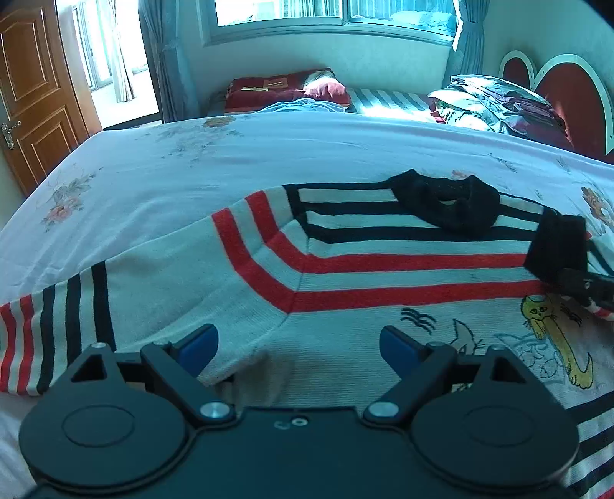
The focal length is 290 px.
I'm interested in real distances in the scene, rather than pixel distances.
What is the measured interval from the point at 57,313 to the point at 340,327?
0.281m

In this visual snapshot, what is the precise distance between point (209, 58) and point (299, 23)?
61.5 centimetres

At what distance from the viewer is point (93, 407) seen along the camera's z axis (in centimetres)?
5.0

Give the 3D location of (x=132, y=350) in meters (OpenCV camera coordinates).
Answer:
(-0.137, 0.073, 0.197)

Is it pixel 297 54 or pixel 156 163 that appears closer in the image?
pixel 156 163

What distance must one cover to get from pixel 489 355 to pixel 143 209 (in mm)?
365

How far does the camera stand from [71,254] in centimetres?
26.7

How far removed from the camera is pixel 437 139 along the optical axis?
0.437 meters

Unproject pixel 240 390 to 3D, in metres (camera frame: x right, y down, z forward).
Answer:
(-0.041, 0.089, 0.178)

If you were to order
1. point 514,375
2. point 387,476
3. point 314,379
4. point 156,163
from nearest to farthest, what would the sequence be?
point 387,476 < point 514,375 < point 314,379 < point 156,163

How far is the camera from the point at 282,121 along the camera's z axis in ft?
1.563

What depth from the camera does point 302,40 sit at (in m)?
1.401

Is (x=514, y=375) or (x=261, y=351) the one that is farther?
(x=261, y=351)

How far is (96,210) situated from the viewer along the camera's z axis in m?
0.319

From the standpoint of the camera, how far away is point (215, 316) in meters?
0.218

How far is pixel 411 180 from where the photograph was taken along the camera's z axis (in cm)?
32.9

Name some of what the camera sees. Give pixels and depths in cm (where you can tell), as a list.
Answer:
- small white sweater (345, 276): 24.4 cm
- wooden door (35, 96)
- red blanket (284, 88): 133.7 cm
- cuff (557, 246)
- black collar (449, 204): 31.5 cm
- red heart headboard (568, 92)

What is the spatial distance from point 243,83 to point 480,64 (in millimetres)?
1601
